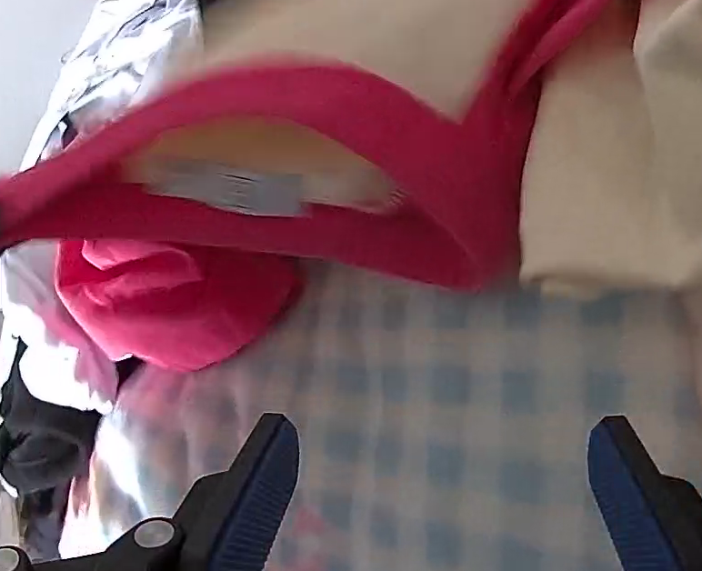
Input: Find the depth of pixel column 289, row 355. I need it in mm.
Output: Approximately 300 mm.
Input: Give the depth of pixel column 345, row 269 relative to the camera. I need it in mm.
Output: Approximately 295 mm.
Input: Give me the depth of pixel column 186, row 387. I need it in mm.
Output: Approximately 345 mm.
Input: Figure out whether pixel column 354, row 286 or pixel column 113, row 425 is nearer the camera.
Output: Pixel column 354, row 286.
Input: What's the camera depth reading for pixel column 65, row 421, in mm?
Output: Approximately 411 mm.
